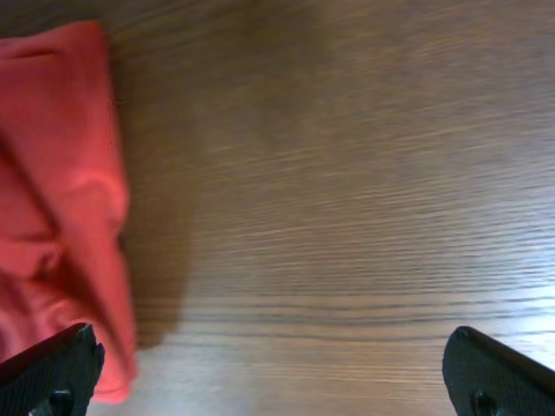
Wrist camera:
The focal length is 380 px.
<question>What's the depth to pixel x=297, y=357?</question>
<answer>Approximately 22.0 centimeters.</answer>
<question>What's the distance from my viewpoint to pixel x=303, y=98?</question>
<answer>I'd say 17.0 centimeters.</answer>
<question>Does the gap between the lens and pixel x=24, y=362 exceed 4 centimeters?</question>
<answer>yep</answer>
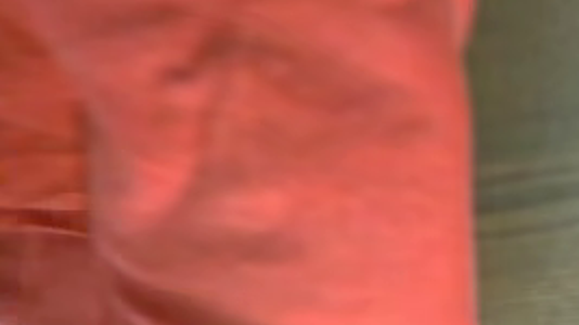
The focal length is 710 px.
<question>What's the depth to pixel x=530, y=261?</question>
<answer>Approximately 23.3 centimeters.</answer>
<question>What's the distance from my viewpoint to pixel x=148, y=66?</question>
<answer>I'd say 20.5 centimeters.</answer>
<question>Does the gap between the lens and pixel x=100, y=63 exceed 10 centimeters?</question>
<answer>yep</answer>
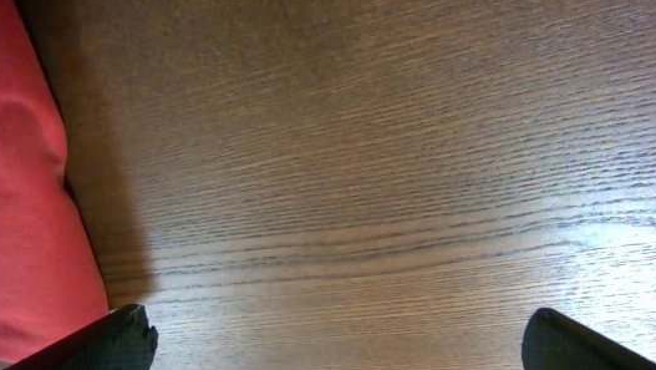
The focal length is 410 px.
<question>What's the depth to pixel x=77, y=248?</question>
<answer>Approximately 21.6 centimeters.</answer>
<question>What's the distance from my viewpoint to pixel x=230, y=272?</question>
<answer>I'd say 21.9 centimeters.</answer>
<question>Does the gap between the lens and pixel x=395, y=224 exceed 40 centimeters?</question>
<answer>nope</answer>
